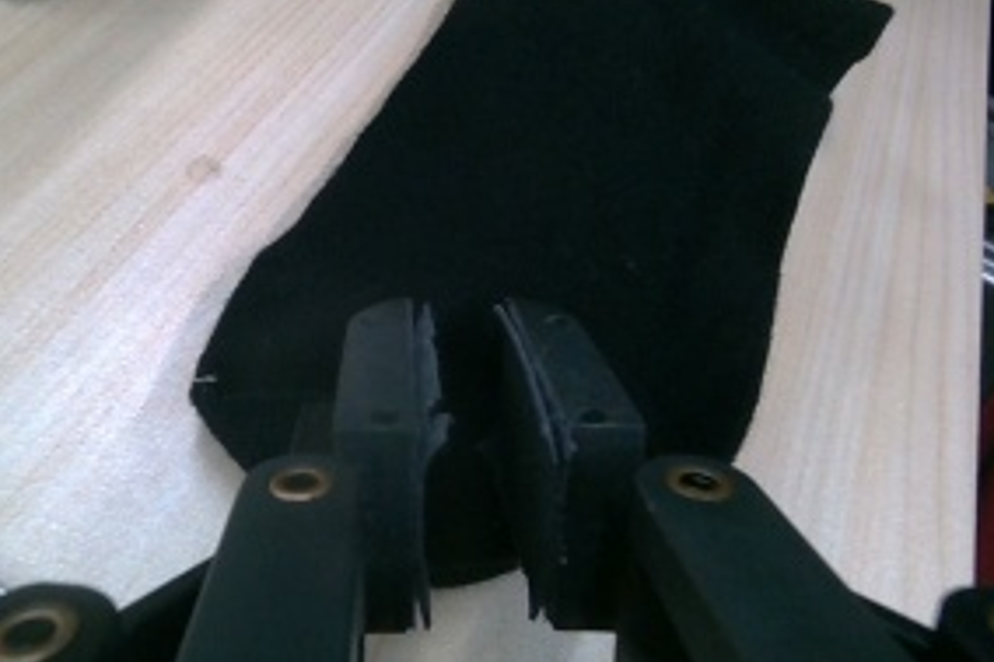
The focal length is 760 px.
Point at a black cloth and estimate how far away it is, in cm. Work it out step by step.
Pixel: (572, 169)
Opposite edges: (392, 94), (769, 323)
Size in pixels = √((769 − 392)² + (323 − 94)²) = 441 px
Physical size ≈ 8.2 cm
Distance = focal length × physical size ÷ size in pixels = 760 × 8.2 ÷ 441 = 14.1 cm
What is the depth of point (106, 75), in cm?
14.1
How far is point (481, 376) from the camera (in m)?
0.103
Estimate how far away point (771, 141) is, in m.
0.167
